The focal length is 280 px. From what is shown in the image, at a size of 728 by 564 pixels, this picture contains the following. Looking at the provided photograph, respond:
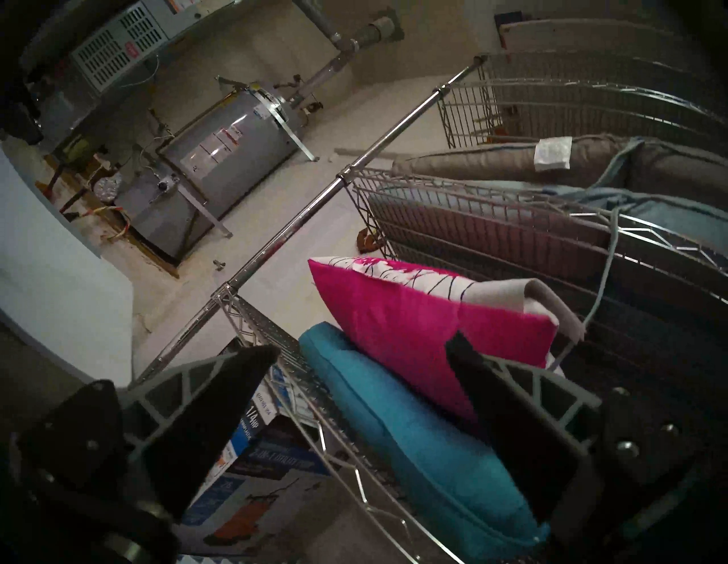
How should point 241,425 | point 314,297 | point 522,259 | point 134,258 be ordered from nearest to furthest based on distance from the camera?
point 241,425 → point 522,259 → point 314,297 → point 134,258

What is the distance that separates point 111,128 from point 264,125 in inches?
44.79

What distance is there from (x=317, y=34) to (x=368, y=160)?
106.19 inches

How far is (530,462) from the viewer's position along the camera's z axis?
0.063m

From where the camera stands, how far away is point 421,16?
5.879ft

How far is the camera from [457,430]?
0.262 metres

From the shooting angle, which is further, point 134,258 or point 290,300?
point 134,258

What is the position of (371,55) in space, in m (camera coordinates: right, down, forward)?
(0.108, -2.069, 2.382)

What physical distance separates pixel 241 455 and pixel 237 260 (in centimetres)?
150.7

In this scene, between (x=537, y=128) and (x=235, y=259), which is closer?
(x=537, y=128)

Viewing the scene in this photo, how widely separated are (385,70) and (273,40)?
3.436 ft

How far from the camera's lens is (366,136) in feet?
6.254

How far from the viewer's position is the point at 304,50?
91.51 inches

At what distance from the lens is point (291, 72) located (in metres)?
2.335

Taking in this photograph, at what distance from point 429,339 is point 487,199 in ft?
0.716

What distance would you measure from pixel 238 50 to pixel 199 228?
60.11 inches

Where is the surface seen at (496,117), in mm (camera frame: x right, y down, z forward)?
(477, -550, 898)

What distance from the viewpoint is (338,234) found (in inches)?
53.91

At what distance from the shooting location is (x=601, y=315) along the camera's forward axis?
1.271 ft

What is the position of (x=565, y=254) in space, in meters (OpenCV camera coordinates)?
(0.286, -0.027, 0.355)

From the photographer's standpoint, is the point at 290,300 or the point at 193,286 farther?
the point at 193,286

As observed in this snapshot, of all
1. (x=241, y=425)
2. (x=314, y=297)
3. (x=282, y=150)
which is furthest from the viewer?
(x=282, y=150)

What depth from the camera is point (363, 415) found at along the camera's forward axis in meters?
0.307
